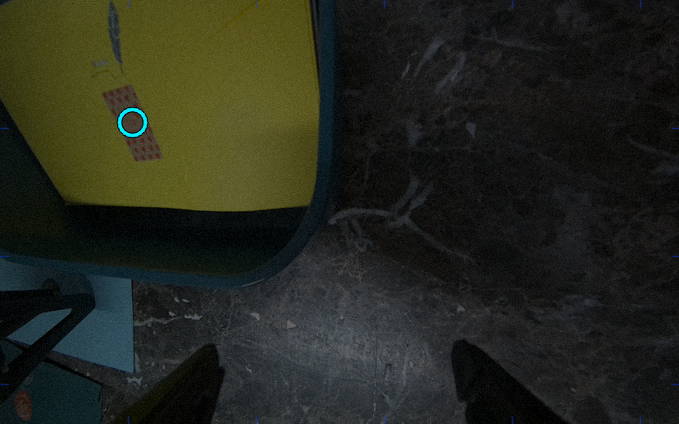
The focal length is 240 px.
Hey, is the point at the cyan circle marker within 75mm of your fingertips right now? no
